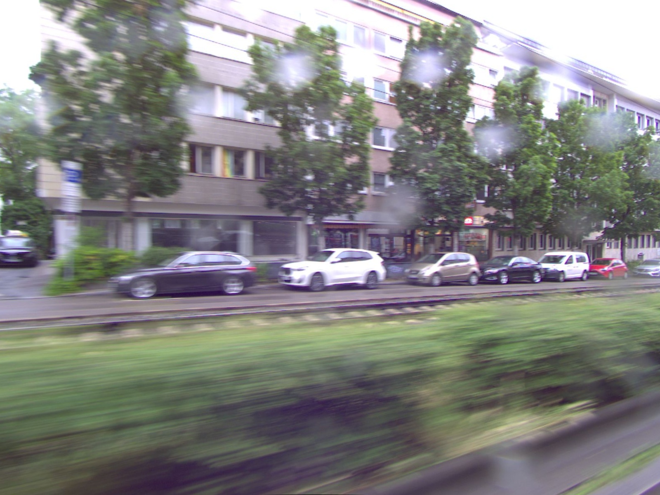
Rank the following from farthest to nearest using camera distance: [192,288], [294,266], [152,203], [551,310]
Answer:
1. [152,203]
2. [294,266]
3. [192,288]
4. [551,310]

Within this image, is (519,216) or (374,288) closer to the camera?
(374,288)

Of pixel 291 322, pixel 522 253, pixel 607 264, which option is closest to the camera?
pixel 291 322

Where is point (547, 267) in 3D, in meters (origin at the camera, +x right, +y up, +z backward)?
(12.93, -1.13, -24.63)

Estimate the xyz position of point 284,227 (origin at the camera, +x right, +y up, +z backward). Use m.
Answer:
(-2.74, 1.13, -24.41)

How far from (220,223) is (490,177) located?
71.4 ft

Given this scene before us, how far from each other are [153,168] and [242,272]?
4558 millimetres

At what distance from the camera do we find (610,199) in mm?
29632

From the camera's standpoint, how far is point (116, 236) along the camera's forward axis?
76.9ft

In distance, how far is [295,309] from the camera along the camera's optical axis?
969cm

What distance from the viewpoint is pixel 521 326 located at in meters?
3.25

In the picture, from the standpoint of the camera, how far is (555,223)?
31.8 metres

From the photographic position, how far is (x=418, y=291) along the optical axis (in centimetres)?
1504

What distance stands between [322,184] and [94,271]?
28.6 ft

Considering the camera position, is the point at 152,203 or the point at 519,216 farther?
the point at 519,216

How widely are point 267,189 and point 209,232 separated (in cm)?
956

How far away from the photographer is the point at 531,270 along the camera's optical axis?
76.0ft

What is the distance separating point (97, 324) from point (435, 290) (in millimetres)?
11837

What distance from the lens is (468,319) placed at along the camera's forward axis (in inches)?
138

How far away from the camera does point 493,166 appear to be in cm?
2884

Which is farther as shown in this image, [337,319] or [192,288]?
[192,288]

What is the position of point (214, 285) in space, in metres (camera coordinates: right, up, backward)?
(-3.81, -1.21, -13.27)

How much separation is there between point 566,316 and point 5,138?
4528 centimetres
